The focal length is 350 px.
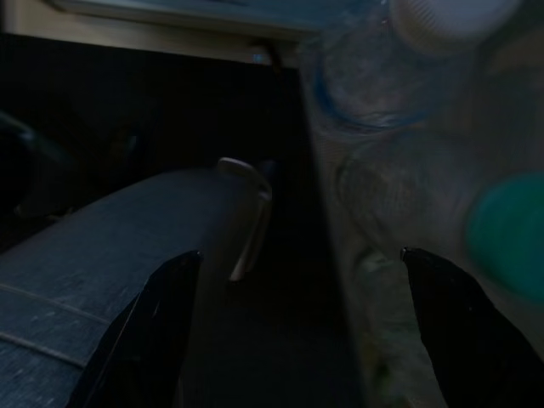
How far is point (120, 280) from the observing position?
11.1 cm

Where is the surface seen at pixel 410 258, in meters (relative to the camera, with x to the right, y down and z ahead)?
(0.043, 0.018, 0.106)

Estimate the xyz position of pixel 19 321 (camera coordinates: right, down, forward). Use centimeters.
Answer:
(-6.9, 3.3, 9.4)

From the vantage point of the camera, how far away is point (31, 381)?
0.08m

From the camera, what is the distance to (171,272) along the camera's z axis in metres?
0.09

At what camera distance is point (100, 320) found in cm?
9.9

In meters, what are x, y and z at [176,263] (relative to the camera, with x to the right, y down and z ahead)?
(-0.027, 0.018, 0.097)

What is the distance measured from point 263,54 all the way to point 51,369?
67.7 centimetres

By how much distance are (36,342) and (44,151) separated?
38.5cm

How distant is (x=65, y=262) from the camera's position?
0.11 m

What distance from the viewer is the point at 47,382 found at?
3.31 inches

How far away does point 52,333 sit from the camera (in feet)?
0.31

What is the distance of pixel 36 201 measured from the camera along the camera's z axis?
16.36 inches

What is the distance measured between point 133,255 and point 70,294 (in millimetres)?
24

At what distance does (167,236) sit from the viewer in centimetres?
13.6

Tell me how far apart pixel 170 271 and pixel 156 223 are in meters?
0.06
